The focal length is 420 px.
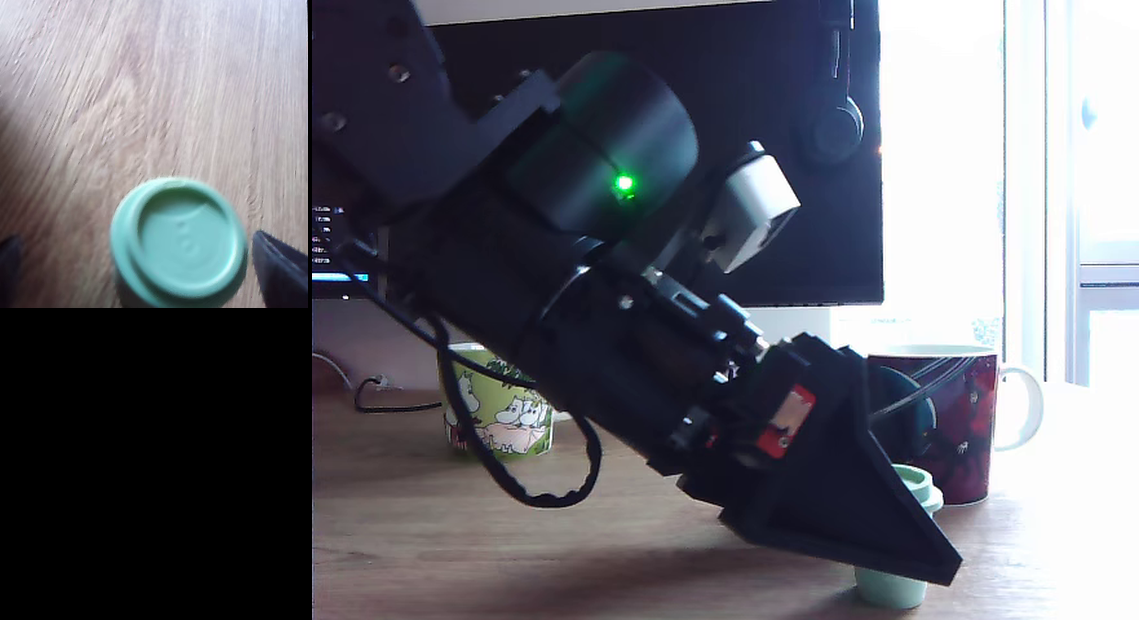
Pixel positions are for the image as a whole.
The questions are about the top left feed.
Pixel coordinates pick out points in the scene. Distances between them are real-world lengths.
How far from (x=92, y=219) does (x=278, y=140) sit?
0.092m

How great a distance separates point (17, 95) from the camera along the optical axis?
16.7 cm

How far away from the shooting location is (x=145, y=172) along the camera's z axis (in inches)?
6.42

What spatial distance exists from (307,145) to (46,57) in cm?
12.1

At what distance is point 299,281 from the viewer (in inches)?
4.15

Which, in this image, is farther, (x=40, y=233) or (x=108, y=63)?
(x=108, y=63)

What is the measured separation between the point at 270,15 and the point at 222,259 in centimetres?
17.1

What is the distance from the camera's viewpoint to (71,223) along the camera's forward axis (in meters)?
0.144

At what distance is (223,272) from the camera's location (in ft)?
0.345

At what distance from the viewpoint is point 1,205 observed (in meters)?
0.141

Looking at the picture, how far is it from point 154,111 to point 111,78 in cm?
2.5

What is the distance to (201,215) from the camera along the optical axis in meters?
0.113

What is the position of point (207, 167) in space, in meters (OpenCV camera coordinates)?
(0.021, 0.006, 0.172)

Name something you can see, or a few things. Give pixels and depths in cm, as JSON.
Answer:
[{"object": "wooden table", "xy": [124, 50], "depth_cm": 19.5}, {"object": "upright mint green capsule", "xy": [179, 246], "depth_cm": 10.7}]

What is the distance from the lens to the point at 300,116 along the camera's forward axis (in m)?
0.200

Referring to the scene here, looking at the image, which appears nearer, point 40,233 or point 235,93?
point 40,233

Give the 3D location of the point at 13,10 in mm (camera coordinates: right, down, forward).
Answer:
(-66, -68, 192)

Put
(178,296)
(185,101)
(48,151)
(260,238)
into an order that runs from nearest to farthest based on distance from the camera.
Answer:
(178,296), (260,238), (48,151), (185,101)
